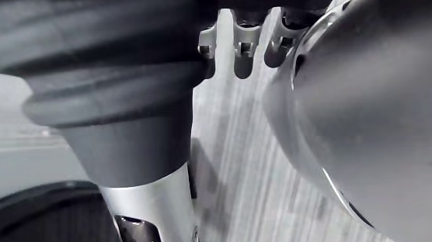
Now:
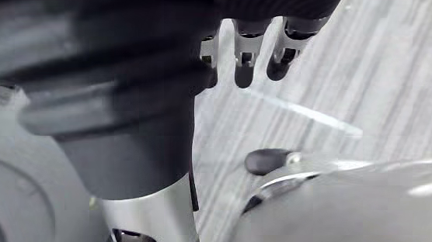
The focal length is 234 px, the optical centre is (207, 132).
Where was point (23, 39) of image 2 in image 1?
on the gripper
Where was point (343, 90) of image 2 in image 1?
hidden
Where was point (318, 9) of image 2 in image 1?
on the gripper
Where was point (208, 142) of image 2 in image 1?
[235, 100]
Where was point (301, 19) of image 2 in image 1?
on the gripper
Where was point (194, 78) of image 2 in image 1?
on the gripper
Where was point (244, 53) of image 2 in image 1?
on the gripper
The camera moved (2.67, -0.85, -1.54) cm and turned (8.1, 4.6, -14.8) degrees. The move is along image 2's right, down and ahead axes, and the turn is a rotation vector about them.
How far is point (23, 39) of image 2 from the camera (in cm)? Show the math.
Match in image 1: it moves with the camera, so can't triangulate
Estimated depth ≈ 4.6 cm
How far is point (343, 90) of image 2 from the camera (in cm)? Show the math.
Match in image 1: hidden, so can't triangulate
Estimated depth ≈ 53.7 cm
